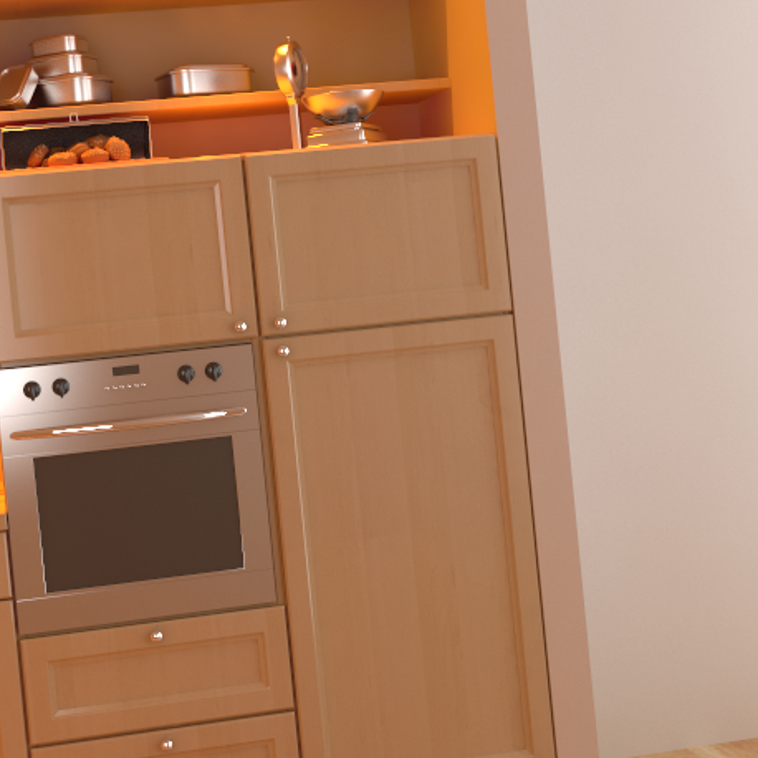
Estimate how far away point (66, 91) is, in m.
3.665
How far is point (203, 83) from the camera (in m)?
3.715
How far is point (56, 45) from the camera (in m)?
3.684
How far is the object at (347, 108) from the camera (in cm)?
349.2
